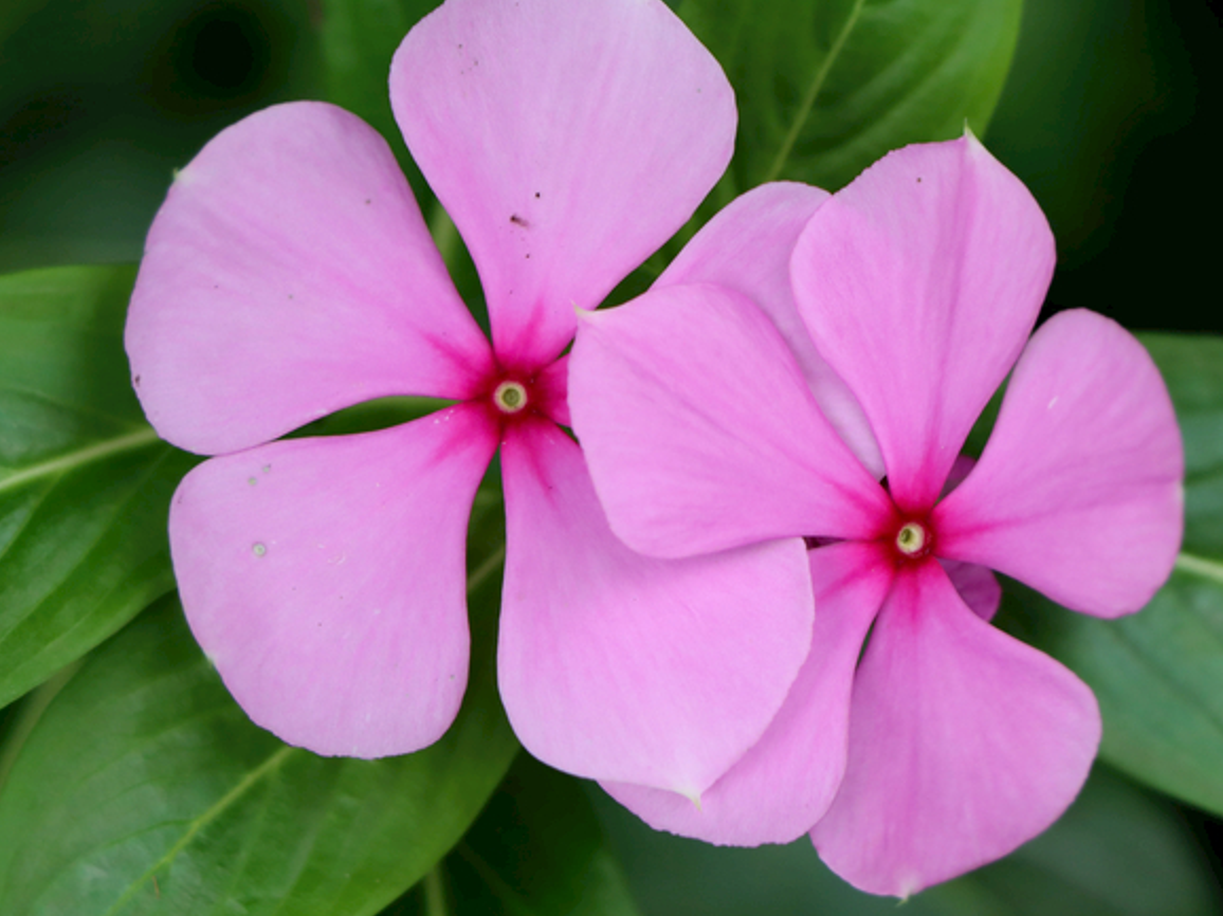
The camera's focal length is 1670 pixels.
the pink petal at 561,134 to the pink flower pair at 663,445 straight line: 18 mm
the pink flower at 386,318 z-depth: 91 mm
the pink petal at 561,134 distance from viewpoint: 87 mm
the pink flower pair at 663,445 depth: 81 mm
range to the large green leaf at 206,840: 95 mm
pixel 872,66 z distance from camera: 100 mm
